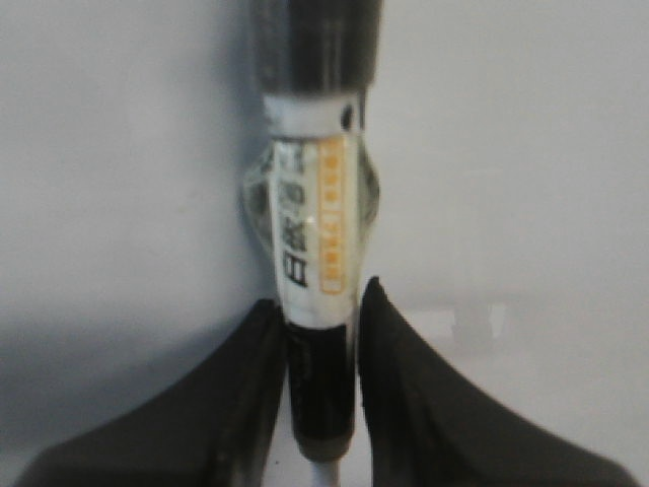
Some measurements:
how much further is point (x=49, y=414) than point (x=316, y=184) from the cam
Reply in plain English. -> It's 35 millimeters farther away.
How far away does point (x=50, y=384) sit from the point where this was shot? Reply in plain English. -> Roughly 135 millimeters.
How far is point (x=102, y=105) from where the picture was taken? Reply in plain English. -> That's 108 millimeters.
Who's closer to the camera, point (x=113, y=442) or point (x=465, y=353)? Reply in plain English. -> That's point (x=113, y=442).
In this picture, how far from the camera is point (x=10, y=136)? Reply in plain English. -> It's 108 millimeters away.
Can you estimate how far point (x=102, y=105) is from point (x=113, y=442)? Reply in plain English. -> I'd say 73 millimeters.
